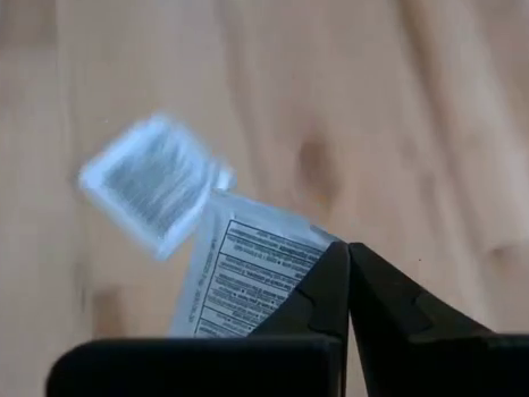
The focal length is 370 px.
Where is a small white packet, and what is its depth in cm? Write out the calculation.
Pixel: (149, 180)
Edge pixels: (117, 221), (195, 137)
Size in the image = √((195 - 117)² + (221 - 137)²) = 115 px
Real size ≈ 5.3 cm
Distance = focal length · real size / size in the image = 370 · 5.3 / 115 = 17.1 cm
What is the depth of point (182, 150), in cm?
17.7
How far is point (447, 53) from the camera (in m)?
0.202
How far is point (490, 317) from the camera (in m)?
0.171
